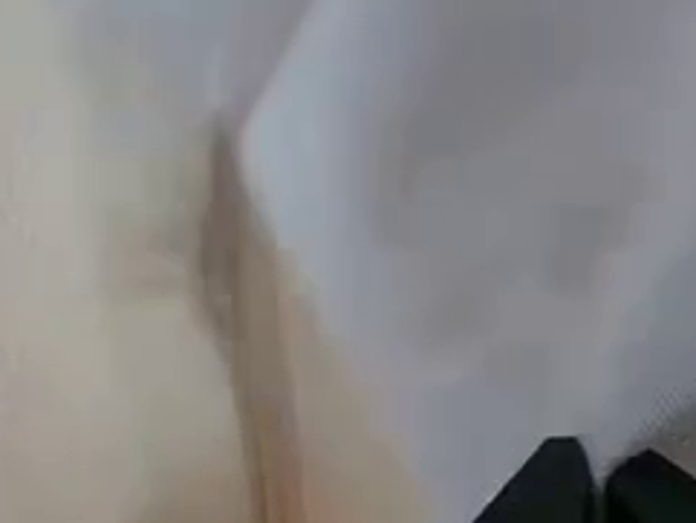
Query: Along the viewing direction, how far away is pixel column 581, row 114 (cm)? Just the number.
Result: 16.4
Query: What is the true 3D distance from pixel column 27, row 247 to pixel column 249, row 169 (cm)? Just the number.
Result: 6.2
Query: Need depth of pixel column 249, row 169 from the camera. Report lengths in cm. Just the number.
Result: 20.0
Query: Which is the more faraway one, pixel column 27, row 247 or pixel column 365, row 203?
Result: pixel column 27, row 247
